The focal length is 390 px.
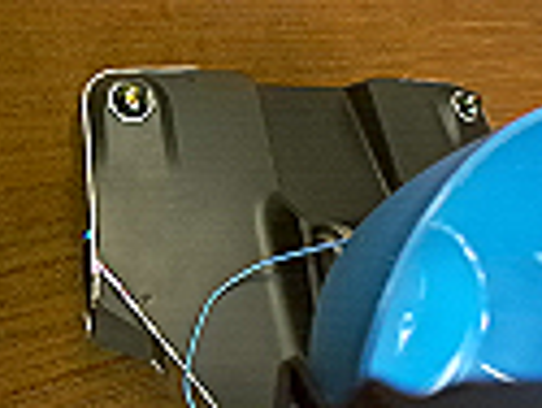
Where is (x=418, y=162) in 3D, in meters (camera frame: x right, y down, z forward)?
(0.221, -0.062, 0.611)

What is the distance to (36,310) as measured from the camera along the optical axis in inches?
25.31

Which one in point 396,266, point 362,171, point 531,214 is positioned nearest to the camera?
point 396,266

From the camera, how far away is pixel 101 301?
1.284 ft

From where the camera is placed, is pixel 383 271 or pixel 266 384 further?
pixel 266 384

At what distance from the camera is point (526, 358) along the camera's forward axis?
17.9 centimetres

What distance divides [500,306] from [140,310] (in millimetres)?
315

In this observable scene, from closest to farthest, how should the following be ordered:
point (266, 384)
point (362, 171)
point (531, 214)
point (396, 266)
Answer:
point (396, 266)
point (531, 214)
point (266, 384)
point (362, 171)

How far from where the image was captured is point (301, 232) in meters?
0.440

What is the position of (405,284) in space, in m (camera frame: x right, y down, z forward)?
(0.056, 0.034, 0.171)

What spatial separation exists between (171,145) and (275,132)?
17.3cm

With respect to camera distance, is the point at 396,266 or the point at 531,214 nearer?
the point at 396,266

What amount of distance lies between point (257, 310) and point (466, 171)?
1.114 ft

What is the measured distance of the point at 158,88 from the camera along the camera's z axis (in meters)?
0.486

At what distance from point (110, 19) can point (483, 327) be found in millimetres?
767

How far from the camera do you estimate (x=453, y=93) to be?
0.686 metres

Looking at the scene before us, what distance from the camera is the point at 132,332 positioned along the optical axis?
1.381 feet

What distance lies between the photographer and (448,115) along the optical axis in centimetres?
67.2

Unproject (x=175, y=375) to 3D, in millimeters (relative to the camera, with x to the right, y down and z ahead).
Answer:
(-104, 186, 421)

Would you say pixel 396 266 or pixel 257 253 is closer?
pixel 396 266

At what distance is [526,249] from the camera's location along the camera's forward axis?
178 millimetres

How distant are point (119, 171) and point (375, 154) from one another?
1.245ft

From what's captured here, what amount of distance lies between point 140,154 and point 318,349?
1.215ft
